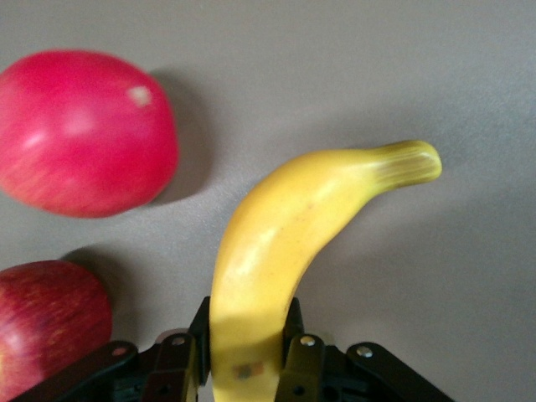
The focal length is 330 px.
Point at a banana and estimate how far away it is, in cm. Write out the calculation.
Position in the image: (298, 208)
Edges: (211, 363), (369, 149)
Apparent size = sqrt((369 - 211)**2 + (363 - 149)**2) = 266 px
Physical size ~ 10.5 cm
Depth = focal length * physical size / apparent size = 330 * 10.5 / 266 = 13.0 cm
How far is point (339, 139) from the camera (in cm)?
16.9
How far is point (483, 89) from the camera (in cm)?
15.7
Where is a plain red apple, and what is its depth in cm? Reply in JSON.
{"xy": [90, 144], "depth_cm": 11.9}
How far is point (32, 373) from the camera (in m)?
0.14
